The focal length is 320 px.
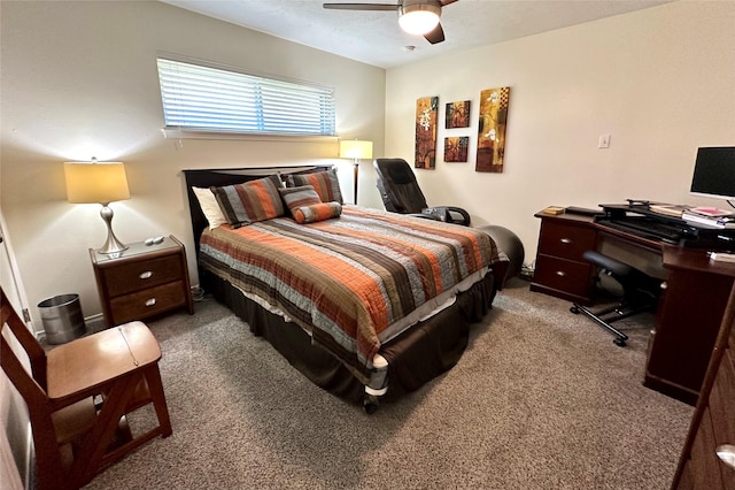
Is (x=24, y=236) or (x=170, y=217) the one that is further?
(x=170, y=217)

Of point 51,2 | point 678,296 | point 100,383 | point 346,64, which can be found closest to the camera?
point 100,383

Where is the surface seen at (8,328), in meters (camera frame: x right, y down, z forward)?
(-1.53, 0.36, 1.37)

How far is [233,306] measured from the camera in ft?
8.44

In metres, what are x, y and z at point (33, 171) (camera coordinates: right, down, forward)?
(-2.21, -0.48, 2.13)

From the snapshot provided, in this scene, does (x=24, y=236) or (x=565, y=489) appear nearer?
(x=565, y=489)

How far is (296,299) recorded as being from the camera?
179 cm

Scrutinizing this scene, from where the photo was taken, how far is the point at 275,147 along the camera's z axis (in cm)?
337

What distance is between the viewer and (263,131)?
3.28 m

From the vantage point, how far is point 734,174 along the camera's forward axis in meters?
1.97

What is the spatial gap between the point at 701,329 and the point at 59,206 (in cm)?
399

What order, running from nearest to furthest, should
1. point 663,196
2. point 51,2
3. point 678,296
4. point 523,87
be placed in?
point 678,296 → point 51,2 → point 663,196 → point 523,87

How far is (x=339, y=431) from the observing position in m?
1.54

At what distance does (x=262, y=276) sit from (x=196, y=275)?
1.31 metres

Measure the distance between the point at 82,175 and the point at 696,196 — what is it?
173 inches

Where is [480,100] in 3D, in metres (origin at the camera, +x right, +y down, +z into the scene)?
(1.25, -1.59, 3.56)

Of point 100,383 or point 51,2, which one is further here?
point 51,2

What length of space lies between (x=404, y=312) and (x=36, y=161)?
2593 millimetres

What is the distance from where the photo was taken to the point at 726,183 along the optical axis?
2.02 m

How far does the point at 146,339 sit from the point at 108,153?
5.58ft

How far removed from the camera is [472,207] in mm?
3889

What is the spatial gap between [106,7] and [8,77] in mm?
777

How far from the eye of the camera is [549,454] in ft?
4.68
